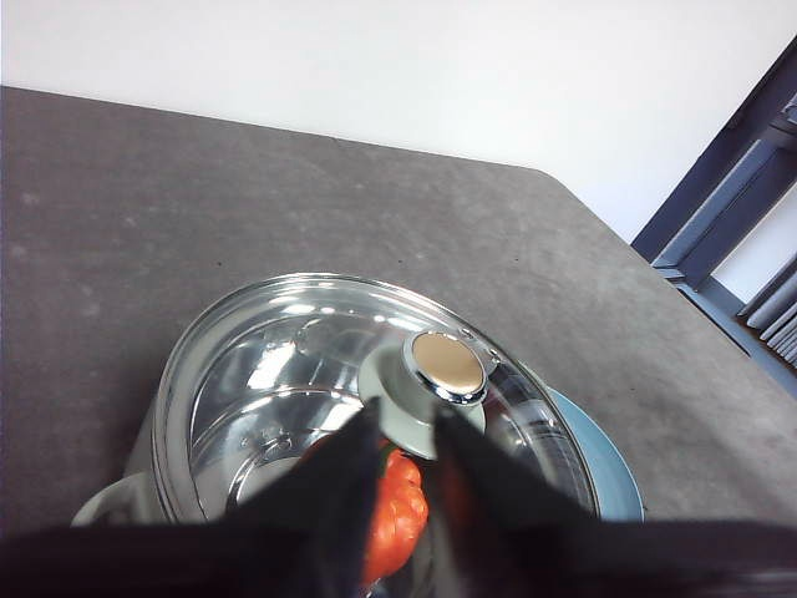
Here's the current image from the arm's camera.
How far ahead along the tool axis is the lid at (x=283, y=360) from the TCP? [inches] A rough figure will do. 8 inches.
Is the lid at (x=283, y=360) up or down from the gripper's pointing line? Down.
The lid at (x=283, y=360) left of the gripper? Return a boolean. True
